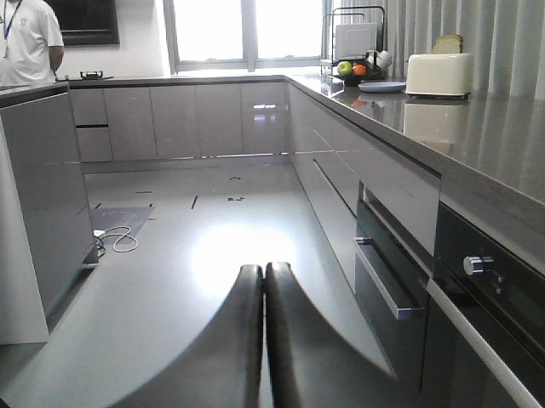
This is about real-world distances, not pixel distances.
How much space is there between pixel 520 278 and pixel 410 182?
39.8 centimetres

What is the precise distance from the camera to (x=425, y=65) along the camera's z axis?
5.122 feet

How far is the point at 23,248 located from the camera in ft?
4.92

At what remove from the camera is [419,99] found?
1.58 meters

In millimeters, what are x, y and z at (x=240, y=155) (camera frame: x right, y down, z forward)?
(-212, -292, 4066)

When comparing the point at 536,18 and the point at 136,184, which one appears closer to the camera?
the point at 536,18

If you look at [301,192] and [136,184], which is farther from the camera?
[136,184]

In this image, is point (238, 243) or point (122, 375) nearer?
point (122, 375)

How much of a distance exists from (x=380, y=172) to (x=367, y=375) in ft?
3.87

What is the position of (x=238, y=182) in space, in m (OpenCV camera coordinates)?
(-0.205, -0.025, 3.522)

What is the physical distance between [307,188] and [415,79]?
4.427 ft

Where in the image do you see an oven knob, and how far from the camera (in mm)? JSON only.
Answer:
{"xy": [477, 264], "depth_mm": 691}

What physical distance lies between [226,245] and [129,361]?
96.1 cm

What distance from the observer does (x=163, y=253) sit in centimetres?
227.5

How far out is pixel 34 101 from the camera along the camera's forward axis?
161.8 centimetres

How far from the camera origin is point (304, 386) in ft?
0.20

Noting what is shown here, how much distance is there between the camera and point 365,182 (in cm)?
137.8

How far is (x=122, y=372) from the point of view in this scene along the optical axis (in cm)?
140.6
